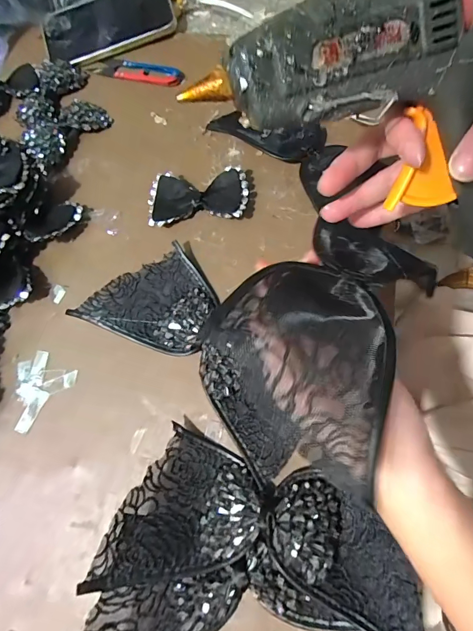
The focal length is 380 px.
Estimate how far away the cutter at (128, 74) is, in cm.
43.7
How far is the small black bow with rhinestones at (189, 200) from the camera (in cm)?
36.3
